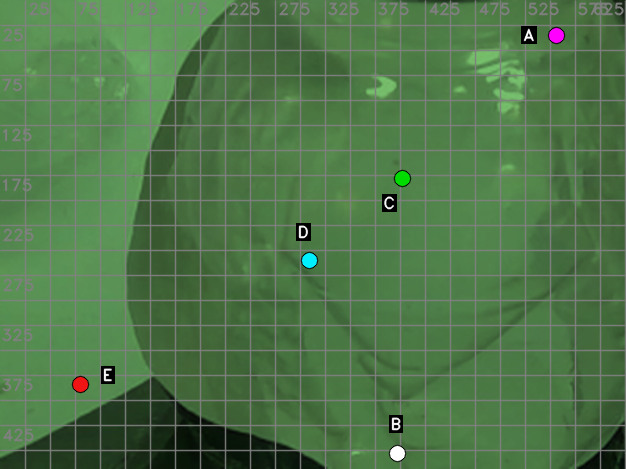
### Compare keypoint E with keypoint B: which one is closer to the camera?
Keypoint B is closer.

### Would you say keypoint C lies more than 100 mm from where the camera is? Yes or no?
no

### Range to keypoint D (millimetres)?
77 mm from the camera.

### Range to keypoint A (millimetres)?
It's 71 mm away.

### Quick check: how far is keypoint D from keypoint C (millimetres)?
The distance is about 11 mm.

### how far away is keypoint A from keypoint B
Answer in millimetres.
44 mm

